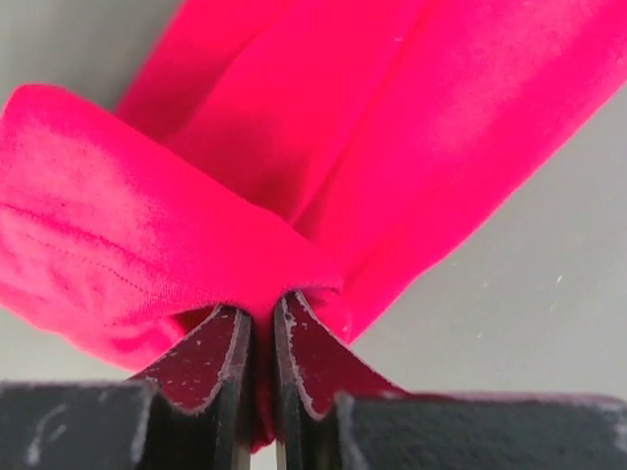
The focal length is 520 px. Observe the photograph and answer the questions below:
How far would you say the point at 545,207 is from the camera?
0.787 ft

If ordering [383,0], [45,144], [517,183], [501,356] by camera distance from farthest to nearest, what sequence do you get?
[501,356] > [517,183] > [383,0] > [45,144]

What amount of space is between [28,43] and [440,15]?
163 millimetres

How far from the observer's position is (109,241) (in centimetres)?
13.4

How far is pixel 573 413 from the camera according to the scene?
1.35 inches

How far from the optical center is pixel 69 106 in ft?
0.453

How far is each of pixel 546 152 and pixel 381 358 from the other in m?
0.119

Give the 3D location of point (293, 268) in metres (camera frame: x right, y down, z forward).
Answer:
(-0.005, 0.008, 0.131)

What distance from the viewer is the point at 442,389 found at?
0.265 m

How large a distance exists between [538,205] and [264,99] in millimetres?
133

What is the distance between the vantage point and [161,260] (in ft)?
0.422

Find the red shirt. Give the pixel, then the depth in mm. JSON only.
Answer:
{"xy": [411, 65], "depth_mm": 198}

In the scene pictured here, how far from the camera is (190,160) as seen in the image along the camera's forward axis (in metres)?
0.201

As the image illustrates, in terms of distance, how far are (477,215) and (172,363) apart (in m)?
0.174

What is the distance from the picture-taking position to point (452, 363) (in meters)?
0.261

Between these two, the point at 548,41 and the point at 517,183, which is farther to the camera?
the point at 517,183

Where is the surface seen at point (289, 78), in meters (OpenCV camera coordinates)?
(-0.009, -0.059, 0.195)

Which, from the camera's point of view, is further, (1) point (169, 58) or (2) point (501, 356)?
(2) point (501, 356)
